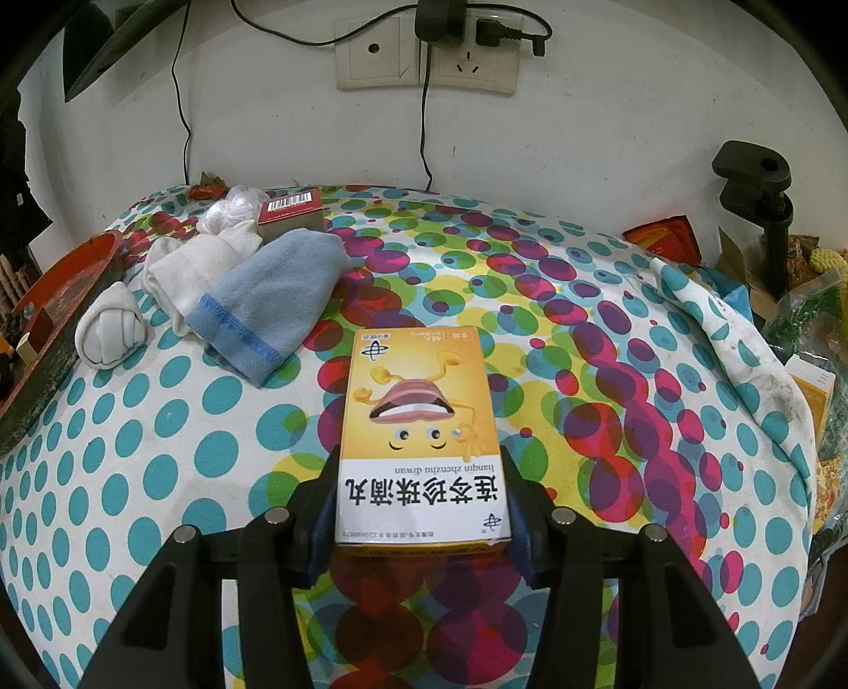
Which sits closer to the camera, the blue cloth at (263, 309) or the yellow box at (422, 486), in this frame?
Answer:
yellow box
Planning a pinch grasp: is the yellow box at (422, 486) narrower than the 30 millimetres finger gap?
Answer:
no
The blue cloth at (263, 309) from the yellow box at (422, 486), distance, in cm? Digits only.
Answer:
11.8
